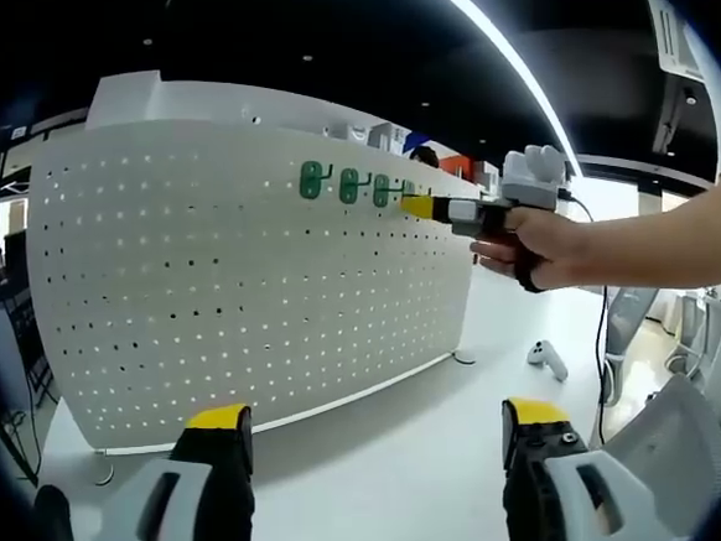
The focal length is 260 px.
The distance from the camera to pixel (369, 138) is 2.720 m.
The distance from pixel (231, 258) to the white table at (397, 478) is 0.305 m.
The depth at pixel (231, 258) is 0.244 m.
In this image, the depth of the white pegboard mounting plate at (223, 280) is roughly 0.242 m.
The depth of the white table at (397, 478) is 0.230 m.
Pixel (449, 90) appears at a camera distance of 2.574 m.
As far as I can tell, pixel (259, 199) is 0.250 m from the camera.
In this photo, of pixel (435, 282) and pixel (193, 380), the one closer to the camera is pixel (193, 380).
